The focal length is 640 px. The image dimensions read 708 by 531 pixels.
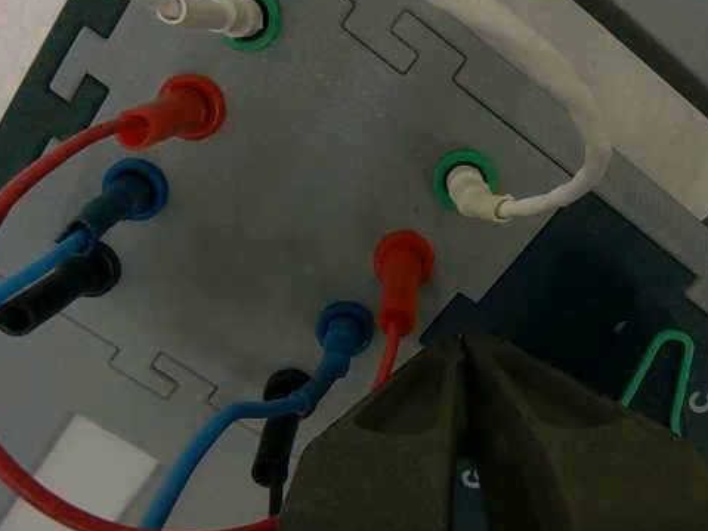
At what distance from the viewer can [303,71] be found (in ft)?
0.443

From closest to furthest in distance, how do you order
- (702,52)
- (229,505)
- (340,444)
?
(340,444)
(702,52)
(229,505)

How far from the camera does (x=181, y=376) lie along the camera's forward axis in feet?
0.542

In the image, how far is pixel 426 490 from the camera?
0.243 feet

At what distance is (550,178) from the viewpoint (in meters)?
0.138

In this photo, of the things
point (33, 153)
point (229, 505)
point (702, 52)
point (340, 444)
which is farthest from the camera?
point (229, 505)

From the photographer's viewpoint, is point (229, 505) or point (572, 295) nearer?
point (572, 295)

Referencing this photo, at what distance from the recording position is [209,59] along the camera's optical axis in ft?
0.447

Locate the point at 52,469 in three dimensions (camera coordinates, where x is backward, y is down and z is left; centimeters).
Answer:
(-18.0, 5.4, 7.9)

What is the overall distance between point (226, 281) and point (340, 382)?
3.7 centimetres

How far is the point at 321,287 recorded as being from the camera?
15.3 centimetres

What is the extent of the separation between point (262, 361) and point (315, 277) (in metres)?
0.027

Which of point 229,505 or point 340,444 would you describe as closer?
point 340,444

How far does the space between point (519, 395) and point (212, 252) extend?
0.083m

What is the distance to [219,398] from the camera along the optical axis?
16.7 cm

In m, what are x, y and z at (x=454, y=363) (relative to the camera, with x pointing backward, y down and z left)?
(-0.114, 0.017, -0.018)

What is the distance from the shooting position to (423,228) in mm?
145

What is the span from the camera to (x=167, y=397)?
16.8 centimetres

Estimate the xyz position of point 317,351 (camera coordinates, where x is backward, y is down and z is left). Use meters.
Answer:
(-0.159, 0.021, 0.008)

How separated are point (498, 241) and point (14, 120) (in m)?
0.110

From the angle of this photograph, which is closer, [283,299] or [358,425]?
[358,425]

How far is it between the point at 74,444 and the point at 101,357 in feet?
0.094
